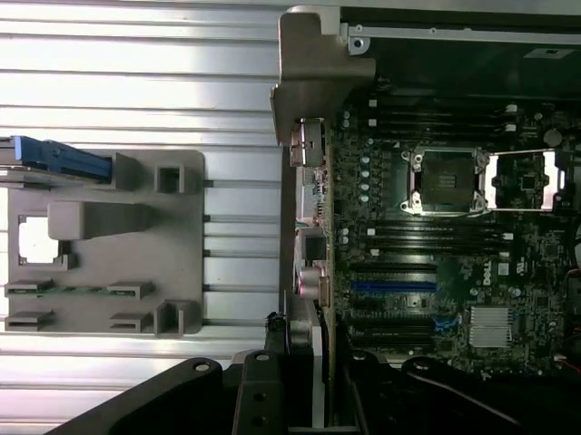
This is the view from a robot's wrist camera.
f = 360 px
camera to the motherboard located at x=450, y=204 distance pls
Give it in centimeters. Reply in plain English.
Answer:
The camera sees the motherboard located at x=450, y=204 at a depth of 38.8 cm.
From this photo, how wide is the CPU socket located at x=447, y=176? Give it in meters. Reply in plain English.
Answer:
Measured across, the CPU socket located at x=447, y=176 comes to 0.082 m.
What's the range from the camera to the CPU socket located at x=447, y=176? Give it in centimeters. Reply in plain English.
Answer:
The distance between the lens and the CPU socket located at x=447, y=176 is 38.7 cm.
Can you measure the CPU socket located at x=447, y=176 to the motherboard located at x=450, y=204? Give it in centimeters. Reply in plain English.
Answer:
The direct distance between the CPU socket located at x=447, y=176 and the motherboard located at x=450, y=204 works out to 3.1 cm.
